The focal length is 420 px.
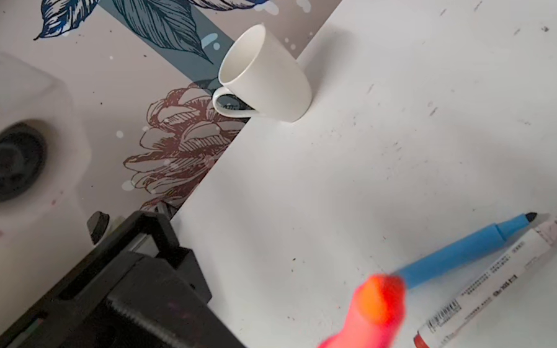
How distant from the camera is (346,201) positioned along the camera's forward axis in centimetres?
41.3

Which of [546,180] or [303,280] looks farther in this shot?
[303,280]

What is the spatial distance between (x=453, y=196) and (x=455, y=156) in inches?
1.38

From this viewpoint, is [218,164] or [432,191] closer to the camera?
[432,191]

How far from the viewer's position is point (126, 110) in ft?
2.108

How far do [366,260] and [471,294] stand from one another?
0.348 ft

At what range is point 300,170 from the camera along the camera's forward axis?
48.8 cm

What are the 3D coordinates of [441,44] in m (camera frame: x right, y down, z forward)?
(0.169, -0.124, 0.415)

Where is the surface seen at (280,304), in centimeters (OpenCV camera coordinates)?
(0.4, 11.9, 41.3)

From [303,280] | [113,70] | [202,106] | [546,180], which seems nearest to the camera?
[546,180]

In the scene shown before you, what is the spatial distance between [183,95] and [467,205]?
1.548ft

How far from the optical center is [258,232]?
19.40 inches

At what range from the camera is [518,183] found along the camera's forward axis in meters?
0.295

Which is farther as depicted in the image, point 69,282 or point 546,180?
point 546,180

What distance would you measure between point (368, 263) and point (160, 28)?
438mm

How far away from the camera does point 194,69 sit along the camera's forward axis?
0.647 metres

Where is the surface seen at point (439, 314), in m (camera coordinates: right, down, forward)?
(0.110, 0.089, 0.278)

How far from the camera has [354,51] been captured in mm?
522

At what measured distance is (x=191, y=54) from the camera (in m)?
0.636

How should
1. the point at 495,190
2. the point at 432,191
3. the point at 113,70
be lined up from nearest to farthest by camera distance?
the point at 495,190 < the point at 432,191 < the point at 113,70

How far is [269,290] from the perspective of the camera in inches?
17.14

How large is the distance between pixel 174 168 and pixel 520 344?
56.9 cm

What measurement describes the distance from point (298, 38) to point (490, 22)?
34.9cm
